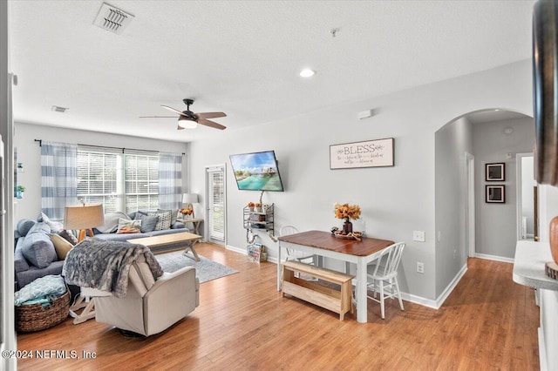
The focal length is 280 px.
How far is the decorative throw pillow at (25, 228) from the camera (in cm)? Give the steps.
Endpoints: (31, 219), (18, 236)
Real span ≈ 33.1 cm
Span in the image = √((31 − 18)² + (236 − 219)²) = 21 px
Depth = focal length × real span ÷ span in the image = 280 × 33.1 ÷ 21 = 441.3 cm
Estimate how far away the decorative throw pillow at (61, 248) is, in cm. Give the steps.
Endpoints: (49, 235), (70, 250)
Real span ≈ 33.4 cm
Span in the image = √((70 − 49)² + (250 − 235)²) = 26 px
Depth = focal length × real span ÷ span in the image = 280 × 33.4 ÷ 26 = 359.7 cm
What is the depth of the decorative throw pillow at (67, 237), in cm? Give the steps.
Endpoints: (61, 230), (77, 242)
Real span ≈ 30.0 cm
Span in the image = √((77 − 61)² + (242 − 230)²) = 20 px
Depth = focal length × real span ÷ span in the image = 280 × 30.0 ÷ 20 = 420.0 cm
